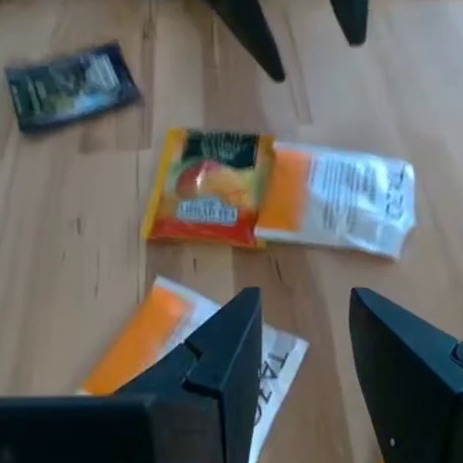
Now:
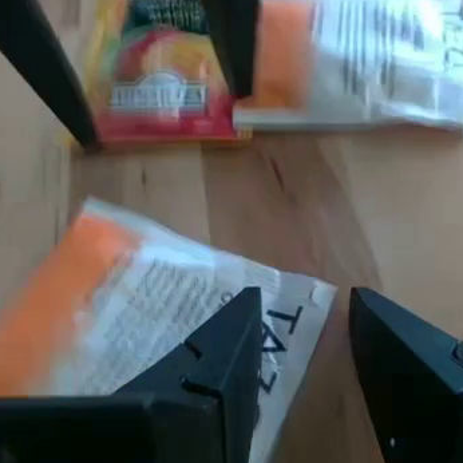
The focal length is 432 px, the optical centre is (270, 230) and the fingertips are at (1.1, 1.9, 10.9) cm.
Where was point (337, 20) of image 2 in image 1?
[324, 174]
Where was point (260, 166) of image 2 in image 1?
[268, 265]
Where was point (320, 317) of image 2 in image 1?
[298, 361]
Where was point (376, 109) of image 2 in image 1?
[342, 239]
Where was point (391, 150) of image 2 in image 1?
[348, 265]
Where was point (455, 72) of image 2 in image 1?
[391, 220]
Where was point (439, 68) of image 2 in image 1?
[382, 216]
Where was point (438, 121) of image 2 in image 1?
[377, 252]
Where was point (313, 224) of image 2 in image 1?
[298, 306]
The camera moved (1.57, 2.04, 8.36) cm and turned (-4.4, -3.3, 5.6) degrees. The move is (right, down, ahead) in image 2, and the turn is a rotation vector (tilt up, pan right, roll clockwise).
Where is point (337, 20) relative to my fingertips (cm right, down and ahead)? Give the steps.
In image 1: (324, 174)
Lens distortion: small
With the camera's turn undone = (324, 174) rotated by (4.4, 3.3, -5.6) degrees = (343, 133)
Shift in y = 133 - 20 = 113 px
Pixels from centre = 133 - 230 = -97 px
Depth = (focal length * move down - pixels from centre * move ahead) / shift = (432 * 2.04 - (-97) * 8.36) / 113 = (881.28 - (-810.92)) / 113 = 1692.2 / 113 = 15.0 cm
Right of the camera = (x - centre x) * depth / focal length = (337 - 270) * 15.0 / 432 = 2.3 cm
Down from the camera = (y - centre y) * depth / focal length = (20 - 230) * 15.0 / 432 = -7.3 cm
Offset = (right, down, depth) - fingertips = (2.3, -7.3, 15.0) - (1.1, 1.9, 10.9) = (1.2, -9.2, 4.1) cm
Between the fingers? no
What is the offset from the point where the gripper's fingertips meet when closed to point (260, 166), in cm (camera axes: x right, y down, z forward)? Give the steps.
In image 1: (268, 265)
Lens distortion: small
With the camera's turn undone = (268, 265) rotated by (4.4, 3.3, -5.6) degrees = (295, 231)
Shift in y = 231 - 166 = 65 px
Pixels from centre = 231 - 230 = 1 px
Depth = (focal length * move down - pixels from centre * move ahead) / shift = (432 * 2.04 - 1 * 8.36) / 65 = (881.28 - 8.36) / 65 = 872.92 / 65 = 13.4 cm
Right of the camera = (x - centre x) * depth / focal length = (260 - 270) * 13.4 / 432 = -0.3 cm
Down from the camera = (y - centre y) * depth / focal length = (166 - 230) * 13.4 / 432 = -2.0 cm
Offset = (right, down, depth) - fingertips = (-0.3, -2.0, 13.4) - (1.1, 1.9, 10.9) = (-1.4, -3.9, 2.5) cm
Between the fingers? no
